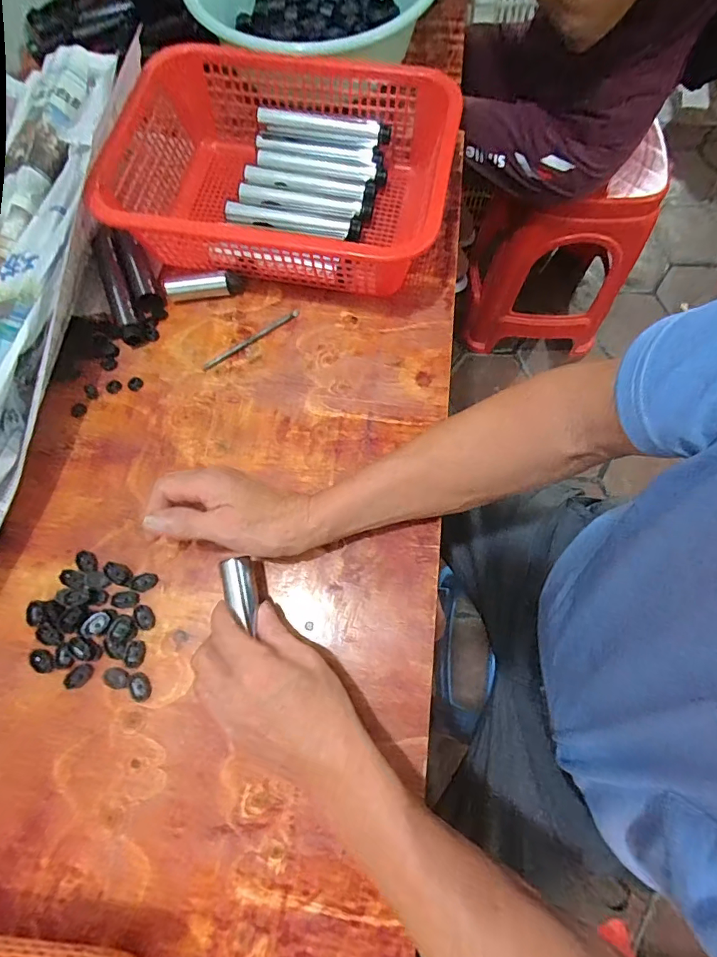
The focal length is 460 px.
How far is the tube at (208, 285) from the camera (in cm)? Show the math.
Opposite edges: (163, 289), (245, 283)
True size ≈ 8.9 cm
Size in the image = √((245 − 163)² + (289 − 283)²) = 82 px
Distance = focal length × true size ÷ size in the image = 460 × 8.9 ÷ 82 = 49.9 cm
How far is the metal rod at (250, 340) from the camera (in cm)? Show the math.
Opposite edges: (203, 370), (298, 311)
True size ≈ 12.0 cm
Size in the image = √((298 − 203)² + (370 − 311)²) = 112 px
Distance = focal length × true size ÷ size in the image = 460 × 12.0 ÷ 112 = 49.3 cm
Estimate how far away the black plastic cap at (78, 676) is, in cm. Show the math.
Opposite edges: (91, 664), (66, 689)
True size ≈ 2.9 cm
Size in the image = √((91 − 66)² + (689 − 664)²) = 35 px
Distance = focal length × true size ÷ size in the image = 460 × 2.9 ÷ 35 = 38.1 cm
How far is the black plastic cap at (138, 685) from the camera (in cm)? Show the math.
Opposite edges: (140, 672), (140, 702)
True size ≈ 2.6 cm
Size in the image = 702 − 672 = 30 px
Distance = focal length × true size ÷ size in the image = 460 × 2.6 ÷ 30 = 39.9 cm
